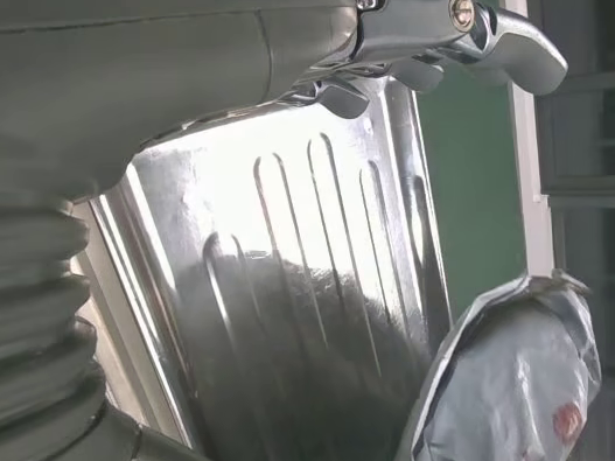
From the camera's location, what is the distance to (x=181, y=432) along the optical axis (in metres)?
0.218

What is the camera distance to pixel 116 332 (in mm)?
198

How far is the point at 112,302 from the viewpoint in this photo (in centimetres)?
19.5

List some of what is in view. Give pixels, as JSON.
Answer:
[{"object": "package", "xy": [509, 406]}, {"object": "ribbed tray", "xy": [263, 278]}]

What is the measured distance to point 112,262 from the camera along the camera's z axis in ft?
0.634

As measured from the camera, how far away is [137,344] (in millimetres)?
203

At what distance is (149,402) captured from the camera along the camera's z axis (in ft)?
0.682
